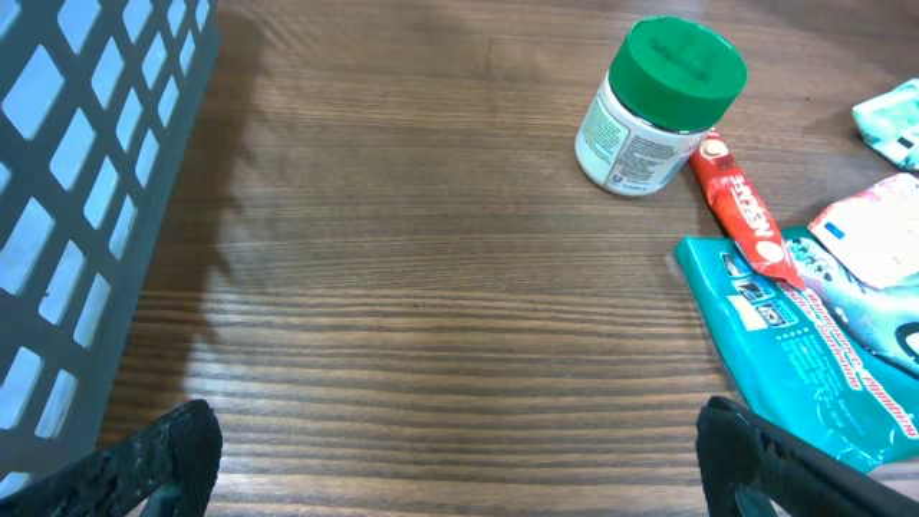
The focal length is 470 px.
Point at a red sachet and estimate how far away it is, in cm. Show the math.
Position in the image: (733, 196)
Edges: (727, 230), (765, 205)
Size in the image = √((765 - 727)² + (230 - 205)²) = 45 px
Actual size ≈ 2.9 cm
Depth = focal length · actual size / size in the image = 470 · 2.9 / 45 = 30.3 cm
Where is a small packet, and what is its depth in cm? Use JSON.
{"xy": [866, 229], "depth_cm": 27.0}
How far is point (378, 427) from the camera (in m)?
0.210
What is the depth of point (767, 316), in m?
0.247
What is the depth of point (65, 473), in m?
0.065
